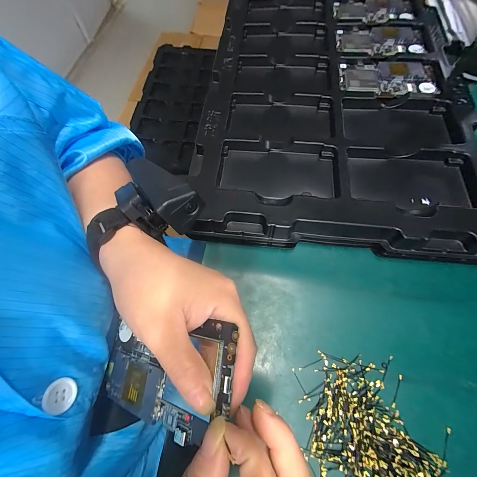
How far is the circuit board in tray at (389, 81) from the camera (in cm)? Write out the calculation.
Edge pixels: (339, 81), (435, 82)
Physical span: about 13.2 cm
Span in pixels = sqrt((435 - 339)^2 + (82 - 81)^2) = 96 px
Focal length: about 240 px
Depth = focal length * physical span / span in pixels = 240 * 13.2 / 96 = 33.0 cm
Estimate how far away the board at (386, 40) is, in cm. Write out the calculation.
Edge pixels: (336, 41), (423, 41)
Physical span: about 13.1 cm
Span in pixels = 423 - 336 = 87 px
Depth = focal length * physical span / span in pixels = 240 * 13.1 / 87 = 36.1 cm
